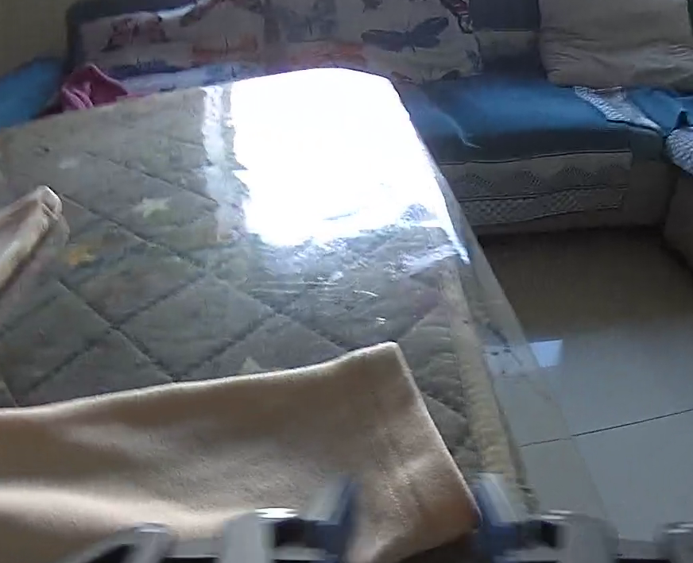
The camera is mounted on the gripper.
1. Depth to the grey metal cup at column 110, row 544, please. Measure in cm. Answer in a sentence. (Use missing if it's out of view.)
missing
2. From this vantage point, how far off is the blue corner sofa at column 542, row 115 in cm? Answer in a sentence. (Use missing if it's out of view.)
I'd estimate 144.9 cm.
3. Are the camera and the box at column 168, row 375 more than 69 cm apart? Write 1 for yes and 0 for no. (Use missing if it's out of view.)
missing
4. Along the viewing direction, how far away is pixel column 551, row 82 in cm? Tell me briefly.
Maybe 170.6 cm.
